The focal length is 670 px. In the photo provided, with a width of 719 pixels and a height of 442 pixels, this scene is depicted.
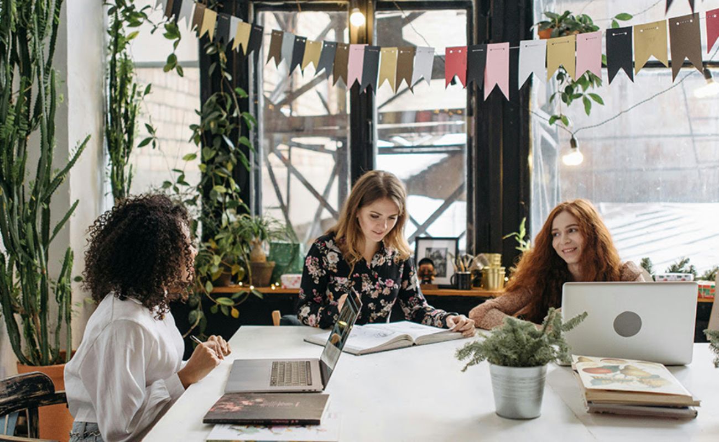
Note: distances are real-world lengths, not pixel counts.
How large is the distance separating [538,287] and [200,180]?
205 cm

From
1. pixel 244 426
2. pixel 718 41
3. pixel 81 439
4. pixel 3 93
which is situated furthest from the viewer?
pixel 718 41

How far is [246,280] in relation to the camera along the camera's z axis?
3623 mm

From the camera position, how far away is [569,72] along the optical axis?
8.76ft

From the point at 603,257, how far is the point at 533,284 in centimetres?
27

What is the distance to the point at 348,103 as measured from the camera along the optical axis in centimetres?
372

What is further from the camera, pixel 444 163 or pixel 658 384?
pixel 444 163

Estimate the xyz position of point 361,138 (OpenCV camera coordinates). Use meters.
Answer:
(0.01, -0.46, 3.70)

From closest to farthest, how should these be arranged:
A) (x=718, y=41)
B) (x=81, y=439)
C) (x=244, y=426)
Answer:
1. (x=244, y=426)
2. (x=81, y=439)
3. (x=718, y=41)

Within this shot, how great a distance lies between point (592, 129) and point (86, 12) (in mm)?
2617

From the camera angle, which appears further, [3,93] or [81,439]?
[3,93]

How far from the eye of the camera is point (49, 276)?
3043 millimetres

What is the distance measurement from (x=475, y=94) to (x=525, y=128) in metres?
0.32

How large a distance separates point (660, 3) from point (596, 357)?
99.0 inches

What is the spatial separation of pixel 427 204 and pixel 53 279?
1930mm

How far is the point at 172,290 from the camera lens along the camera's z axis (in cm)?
180

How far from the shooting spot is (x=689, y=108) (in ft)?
11.6

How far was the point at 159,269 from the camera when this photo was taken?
5.55ft

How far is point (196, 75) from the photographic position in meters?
3.73

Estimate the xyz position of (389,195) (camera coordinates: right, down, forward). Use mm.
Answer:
(114, -95, 2539)

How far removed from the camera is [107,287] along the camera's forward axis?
166 centimetres

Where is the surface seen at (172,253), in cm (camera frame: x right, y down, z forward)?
(-48, 8, 172)

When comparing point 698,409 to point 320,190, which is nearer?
point 698,409
